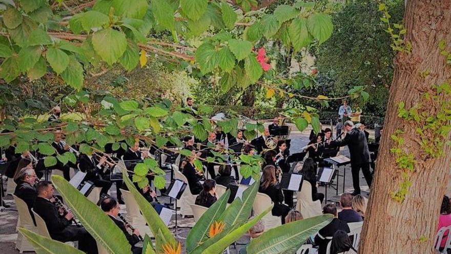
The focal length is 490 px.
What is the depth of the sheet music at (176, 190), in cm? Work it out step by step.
Opposite edges: (180, 179), (171, 198)
Physical span ≈ 33.4 cm
Span in the image = √((180 − 171)² + (198 − 179)²) = 21 px
Depth = focal length × physical span / span in the image = 490 × 33.4 / 21 = 779.3 cm
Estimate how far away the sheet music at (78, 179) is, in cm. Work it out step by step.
Opposite edges: (85, 172), (73, 186)
Physical span ≈ 30.4 cm
Span in the image = √((85 − 73)² + (186 − 172)²) = 18 px
Depth = focal length × physical span / span in the image = 490 × 30.4 / 18 = 827.6 cm
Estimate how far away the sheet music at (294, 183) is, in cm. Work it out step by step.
Opposite edges: (297, 174), (293, 191)
Physical span ≈ 29.5 cm
Span in the image = √((297 − 293)² + (191 − 174)²) = 17 px
Depth = focal length × physical span / span in the image = 490 × 29.5 / 17 = 850.3 cm
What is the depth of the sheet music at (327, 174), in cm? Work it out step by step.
Opposite edges: (329, 167), (324, 182)
Physical span ≈ 29.8 cm
Span in the image = √((329 − 324)² + (182 − 167)²) = 16 px
Depth = focal length × physical span / span in the image = 490 × 29.8 / 16 = 912.6 cm
